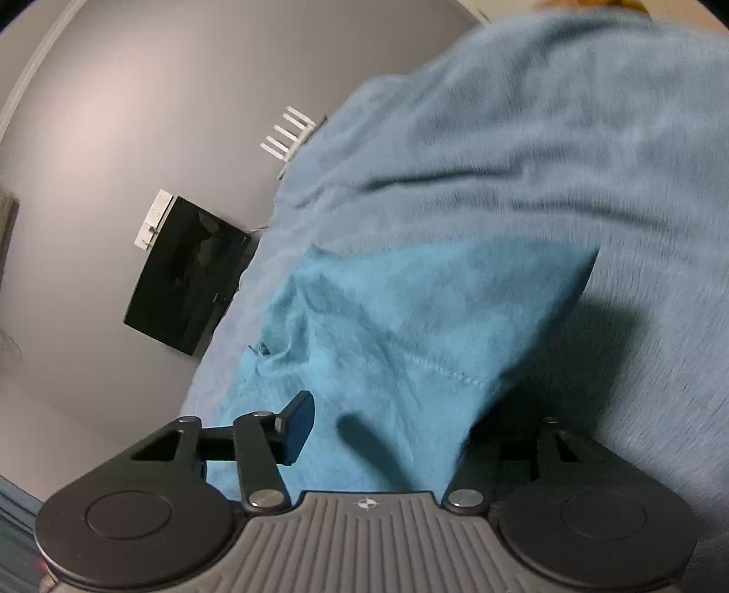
- what is distance of the spot at pixel (x=526, y=89) to the camera
[meters]
= 0.22
- Does the spot at pixel (x=196, y=230) lie beyond 0.6 m of the camera?
= yes
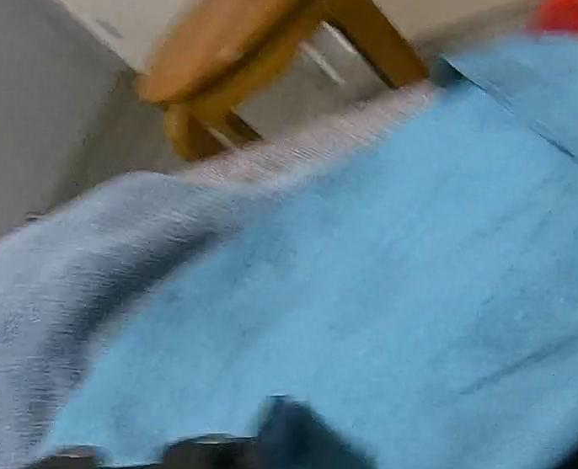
- what is distance of the spot at pixel (x=125, y=144) to the camera
[meters]
= 2.08
- Does the spot at pixel (x=113, y=84) lie beyond 1 m of the camera?
= yes
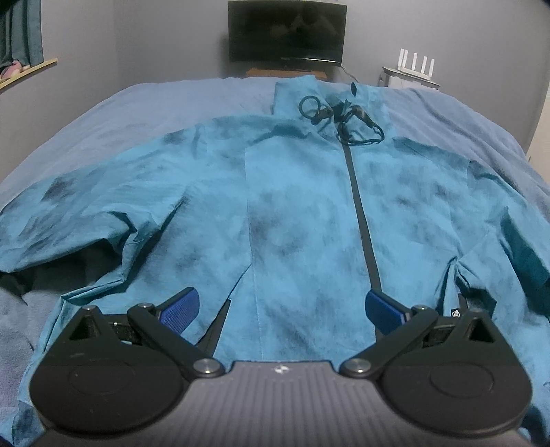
- what is distance of the spot at pixel (x=282, y=249) to the camera
[meters]
= 0.31
- Does the spot at pixel (x=285, y=9) lie beyond 0.6 m of the camera?
= yes
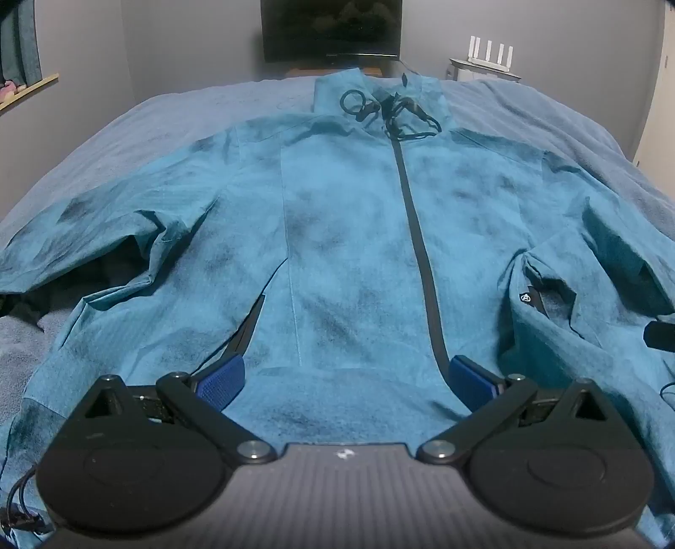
- what is distance of the spot at pixel (x=424, y=38) to the camera
[meters]
= 1.37
- Does the spot at pixel (x=232, y=328) lie beyond 0.16 m of the camera?
= yes
